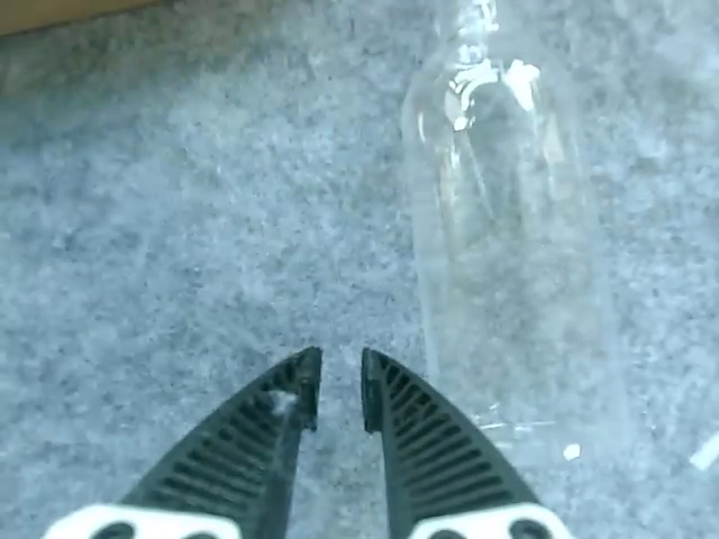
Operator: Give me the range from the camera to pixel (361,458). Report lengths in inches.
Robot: The distance from the camera to pixel (361,458) is 5.2 inches.
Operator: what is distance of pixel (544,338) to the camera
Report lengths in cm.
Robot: The camera sees pixel (544,338) at a depth of 13.7 centimeters.
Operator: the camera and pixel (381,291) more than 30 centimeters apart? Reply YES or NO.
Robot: NO
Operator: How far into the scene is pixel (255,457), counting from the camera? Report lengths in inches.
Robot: Pixel (255,457) has a depth from the camera of 3.5 inches.
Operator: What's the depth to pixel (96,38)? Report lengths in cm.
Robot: The depth of pixel (96,38) is 15.0 centimeters.
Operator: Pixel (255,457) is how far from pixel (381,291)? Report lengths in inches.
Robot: Between pixel (381,291) and pixel (255,457), the distance is 2.4 inches.
